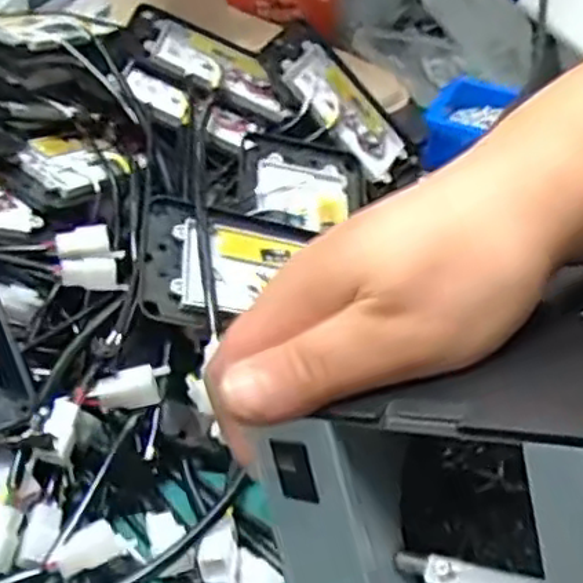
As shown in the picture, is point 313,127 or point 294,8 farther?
point 294,8

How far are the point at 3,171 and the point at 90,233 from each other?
98 mm

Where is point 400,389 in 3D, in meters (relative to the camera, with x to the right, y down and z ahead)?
(0.031, 0.029, 0.238)

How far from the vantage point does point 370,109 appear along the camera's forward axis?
27.05 inches

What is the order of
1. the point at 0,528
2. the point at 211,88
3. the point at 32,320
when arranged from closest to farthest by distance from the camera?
the point at 0,528 < the point at 32,320 < the point at 211,88

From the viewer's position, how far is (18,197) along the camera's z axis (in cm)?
51.0

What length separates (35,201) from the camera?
50.8 centimetres

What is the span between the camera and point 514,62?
3.008 feet

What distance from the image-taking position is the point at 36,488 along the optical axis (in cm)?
39.7

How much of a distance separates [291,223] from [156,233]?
0.097m

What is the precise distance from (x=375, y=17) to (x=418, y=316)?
71.3cm

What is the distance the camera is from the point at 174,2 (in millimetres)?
839

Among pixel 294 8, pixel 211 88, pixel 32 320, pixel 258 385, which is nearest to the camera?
pixel 258 385

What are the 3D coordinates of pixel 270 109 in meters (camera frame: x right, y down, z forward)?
(-0.016, -0.137, 0.626)

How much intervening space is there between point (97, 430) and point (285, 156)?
0.237 metres

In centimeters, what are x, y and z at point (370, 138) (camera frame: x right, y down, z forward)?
(6.2, -12.1, 66.4)

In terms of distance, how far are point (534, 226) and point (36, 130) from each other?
42.0 cm

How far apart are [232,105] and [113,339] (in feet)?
0.815

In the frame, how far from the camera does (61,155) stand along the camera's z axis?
1.829 ft

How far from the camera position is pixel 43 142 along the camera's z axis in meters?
0.561

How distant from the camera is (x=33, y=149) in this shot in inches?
21.64

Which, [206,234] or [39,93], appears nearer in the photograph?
[206,234]

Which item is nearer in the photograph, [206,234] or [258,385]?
[258,385]
